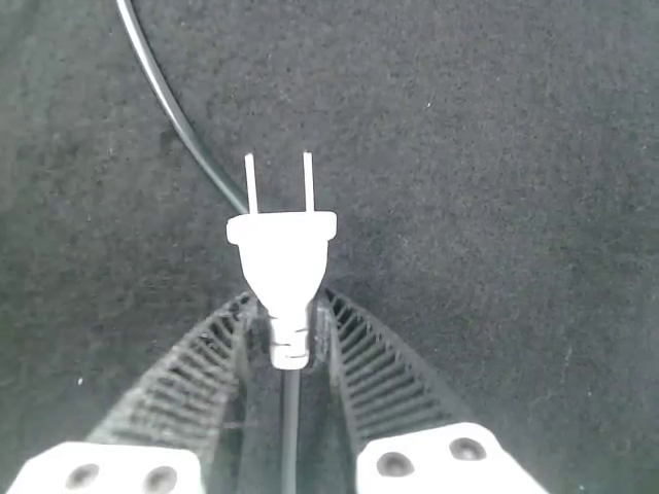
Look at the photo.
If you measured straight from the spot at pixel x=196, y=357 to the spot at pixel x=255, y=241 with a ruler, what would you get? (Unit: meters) about 0.03m
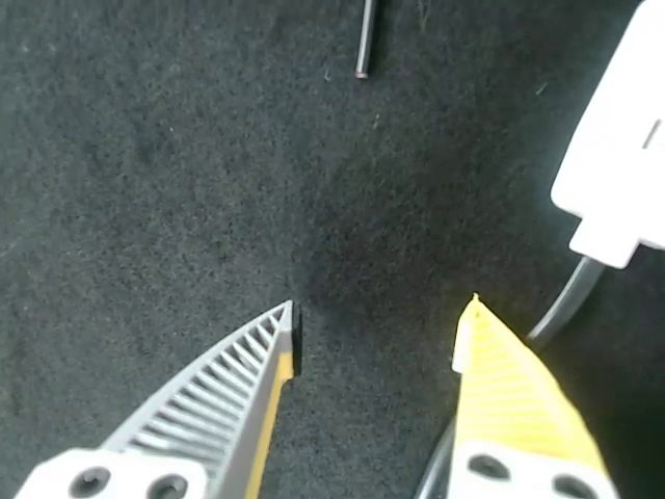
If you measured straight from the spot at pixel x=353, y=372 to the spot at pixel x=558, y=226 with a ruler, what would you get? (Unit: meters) about 0.07m
